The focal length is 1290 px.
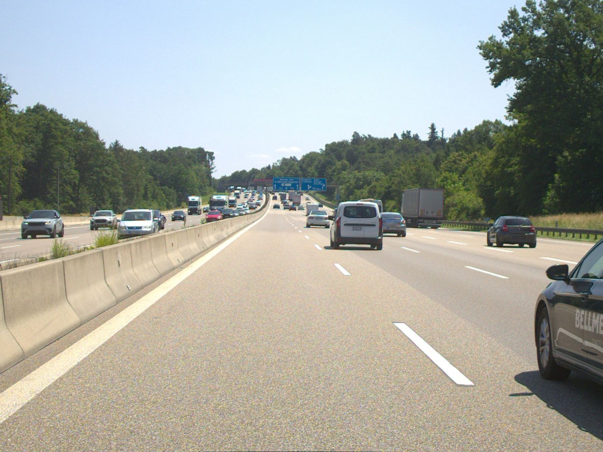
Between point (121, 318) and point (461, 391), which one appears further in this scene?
point (121, 318)

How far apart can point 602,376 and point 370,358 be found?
3.44 metres

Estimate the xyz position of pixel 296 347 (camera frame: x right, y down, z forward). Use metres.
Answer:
(-0.05, 1.29, 13.80)

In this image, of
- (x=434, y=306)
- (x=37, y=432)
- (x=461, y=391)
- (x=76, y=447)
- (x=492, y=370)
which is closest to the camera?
(x=76, y=447)

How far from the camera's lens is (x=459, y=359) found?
13.0 m

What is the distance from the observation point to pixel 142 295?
2082cm

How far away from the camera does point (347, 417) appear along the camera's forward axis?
30.7 feet

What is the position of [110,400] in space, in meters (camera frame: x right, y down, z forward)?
(-1.46, 1.32, 9.84)

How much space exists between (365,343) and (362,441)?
5922 mm

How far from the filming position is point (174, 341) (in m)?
14.2

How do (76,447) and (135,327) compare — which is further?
(135,327)

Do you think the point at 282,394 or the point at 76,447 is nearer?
the point at 76,447

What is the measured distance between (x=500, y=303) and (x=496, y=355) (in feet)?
24.5

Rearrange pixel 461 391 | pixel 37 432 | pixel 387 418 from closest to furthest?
pixel 37 432
pixel 387 418
pixel 461 391

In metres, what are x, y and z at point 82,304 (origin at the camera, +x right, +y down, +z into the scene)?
(-2.70, 0.96, 15.94)

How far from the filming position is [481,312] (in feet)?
62.2

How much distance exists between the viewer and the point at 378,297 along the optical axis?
69.9 ft

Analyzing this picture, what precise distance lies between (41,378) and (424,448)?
161 inches

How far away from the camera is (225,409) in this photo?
959cm

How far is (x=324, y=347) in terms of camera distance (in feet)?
45.2

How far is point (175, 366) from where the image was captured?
472 inches

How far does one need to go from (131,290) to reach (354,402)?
1045cm

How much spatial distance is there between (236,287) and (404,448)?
15.4 m
